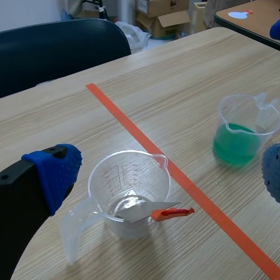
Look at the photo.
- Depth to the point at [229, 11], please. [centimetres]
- 86.9 centimetres
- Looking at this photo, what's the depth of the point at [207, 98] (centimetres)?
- 49.8 centimetres
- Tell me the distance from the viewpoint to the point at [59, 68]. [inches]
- 24.5 inches
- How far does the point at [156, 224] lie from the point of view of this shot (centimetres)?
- 31.0 centimetres
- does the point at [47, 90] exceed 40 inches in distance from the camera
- nope
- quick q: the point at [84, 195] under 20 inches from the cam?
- yep
